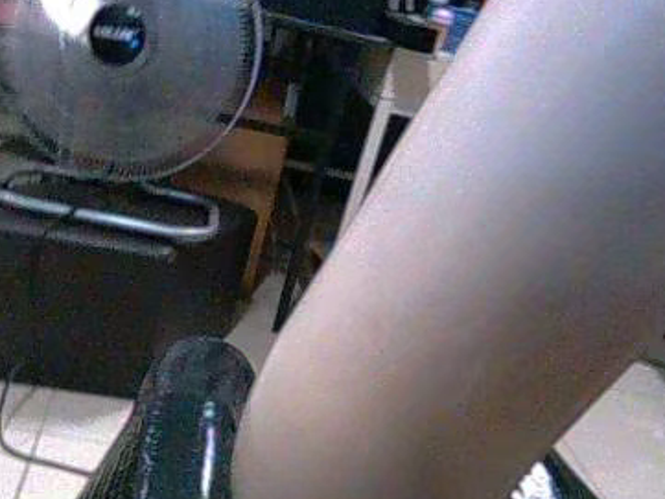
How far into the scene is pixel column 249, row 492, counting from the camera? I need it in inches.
2.4

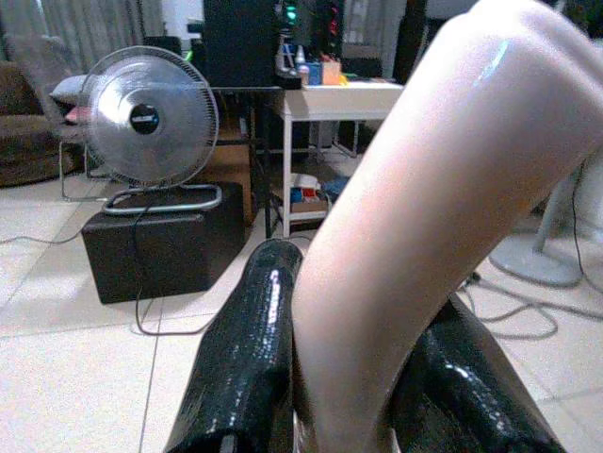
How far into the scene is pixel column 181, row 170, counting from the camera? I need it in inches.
46.4

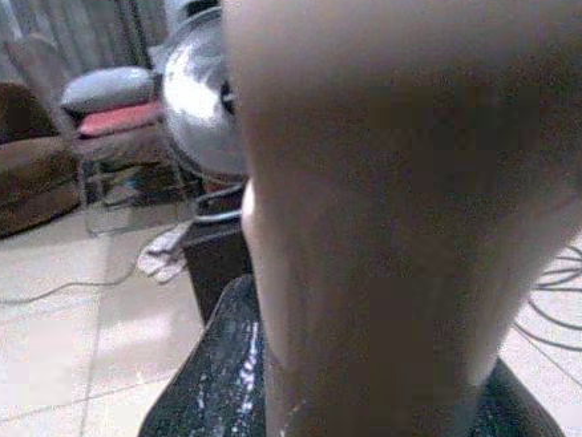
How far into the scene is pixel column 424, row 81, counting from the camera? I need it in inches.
1.9

